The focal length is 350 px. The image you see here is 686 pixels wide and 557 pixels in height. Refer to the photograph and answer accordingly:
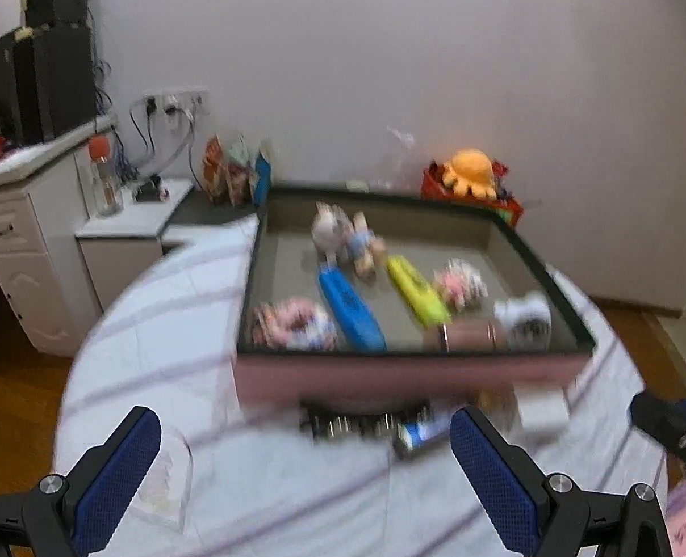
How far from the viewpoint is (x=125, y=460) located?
0.237ft

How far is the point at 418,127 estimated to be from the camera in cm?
113.7

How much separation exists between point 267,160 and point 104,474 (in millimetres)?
1133

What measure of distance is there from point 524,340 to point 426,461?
13.6 cm

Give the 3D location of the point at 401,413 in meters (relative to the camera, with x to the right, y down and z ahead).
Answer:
(0.041, 0.089, 0.221)

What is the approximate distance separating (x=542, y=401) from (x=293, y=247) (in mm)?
283

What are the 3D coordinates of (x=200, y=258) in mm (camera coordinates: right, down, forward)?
(-146, -23, 340)

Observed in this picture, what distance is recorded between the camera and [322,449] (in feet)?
0.651

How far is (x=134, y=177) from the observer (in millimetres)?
1120

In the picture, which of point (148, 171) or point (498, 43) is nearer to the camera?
point (498, 43)

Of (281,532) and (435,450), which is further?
(435,450)

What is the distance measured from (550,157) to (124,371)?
5.046 feet

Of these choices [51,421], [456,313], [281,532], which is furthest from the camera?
[51,421]

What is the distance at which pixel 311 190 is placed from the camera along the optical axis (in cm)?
37.9

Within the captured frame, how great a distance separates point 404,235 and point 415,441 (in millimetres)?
269

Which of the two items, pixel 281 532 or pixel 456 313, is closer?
pixel 281 532

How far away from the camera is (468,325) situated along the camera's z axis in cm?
24.1

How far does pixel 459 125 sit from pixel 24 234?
1431 mm

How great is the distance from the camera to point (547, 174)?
1248mm

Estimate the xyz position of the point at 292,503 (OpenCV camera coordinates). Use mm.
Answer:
(-25, 126, 166)

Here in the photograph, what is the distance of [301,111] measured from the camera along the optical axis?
1083mm

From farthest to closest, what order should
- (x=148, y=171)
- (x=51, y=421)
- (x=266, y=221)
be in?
(x=148, y=171)
(x=51, y=421)
(x=266, y=221)

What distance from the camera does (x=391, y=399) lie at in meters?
0.226
